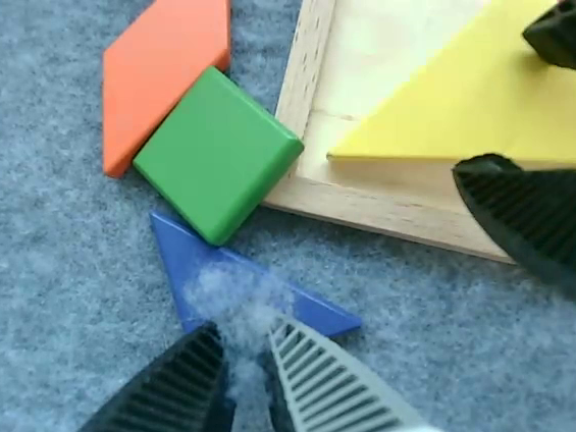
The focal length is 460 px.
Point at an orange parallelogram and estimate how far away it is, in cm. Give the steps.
Position in the image: (162, 71)
Opposite edges: (118, 37), (180, 98)
Size in the image = √((180 − 118)² + (98 − 37)²) = 87 px
Actual size ≈ 2.5 cm
Distance from the camera = focal length × actual size / size in the image = 460 × 2.5 / 87 = 13.2 cm
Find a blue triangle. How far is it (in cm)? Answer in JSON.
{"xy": [208, 275], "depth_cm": 12.3}
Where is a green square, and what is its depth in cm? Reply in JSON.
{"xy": [218, 153], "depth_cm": 11.9}
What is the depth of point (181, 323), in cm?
12.3
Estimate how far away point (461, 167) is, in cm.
10.5
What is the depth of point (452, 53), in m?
0.12
